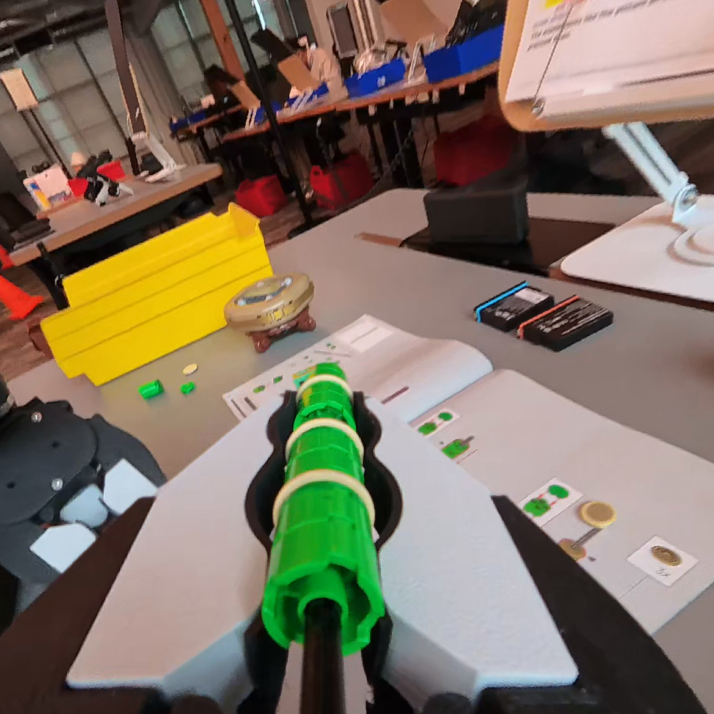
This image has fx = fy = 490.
What is the depth value of the spot at 674,501? [millimetres] -> around 241 millimetres
Based on this photo, what's the distance between the spot at 71,651 and the spot at 572,301? [millimetres] -> around 417 millimetres
Which sits further from the lens, the spot at 557,248 or the spot at 387,697? -> the spot at 557,248
is the spot at 293,681 further away than 90 millimetres from cam -> yep
How far away does the spot at 572,301 sit from the point where this was shot? [millimetres] -> around 413 millimetres
How far from the camera would you say the spot at 71,651 is? [millimetres] -> around 59 millimetres
Camera-to-spot at 581,414 range? [millimetres] -> around 313 millimetres
